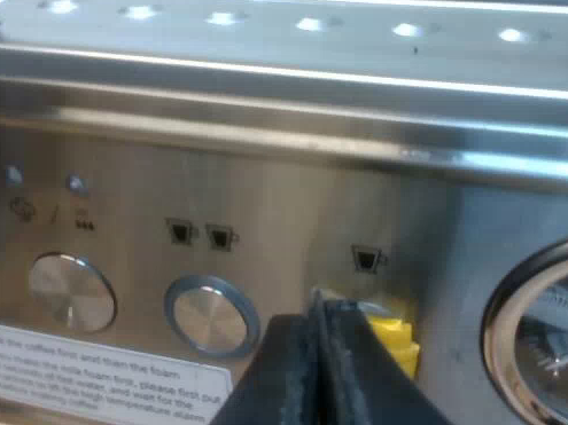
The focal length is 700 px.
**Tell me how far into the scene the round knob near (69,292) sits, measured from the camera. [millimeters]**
It's about 155 millimeters away.

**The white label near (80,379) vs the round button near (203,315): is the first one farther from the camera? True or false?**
True.

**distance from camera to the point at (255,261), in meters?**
The camera is 0.13 meters from the point at (255,261).

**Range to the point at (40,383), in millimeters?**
It's roughly 173 millimeters from the lens.

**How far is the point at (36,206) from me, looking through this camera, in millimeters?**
About 144 millimeters.

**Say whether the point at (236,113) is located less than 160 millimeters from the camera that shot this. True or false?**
True.

